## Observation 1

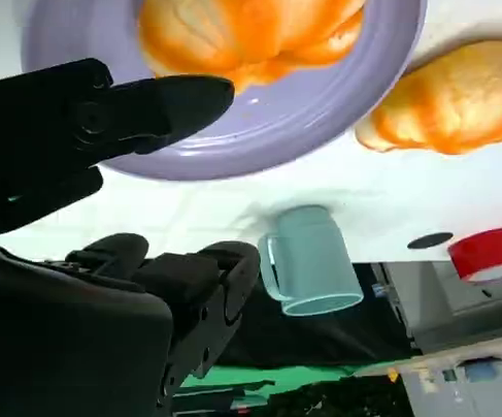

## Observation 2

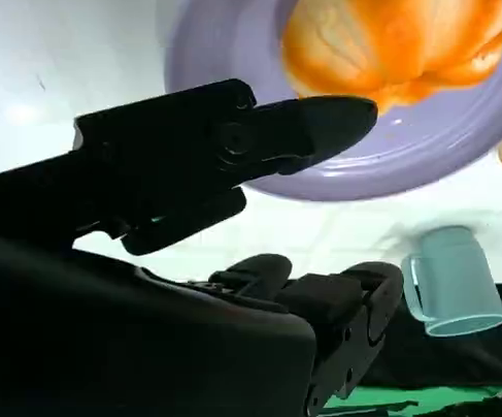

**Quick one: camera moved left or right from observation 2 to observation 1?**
right

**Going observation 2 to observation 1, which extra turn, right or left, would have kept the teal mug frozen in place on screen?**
left

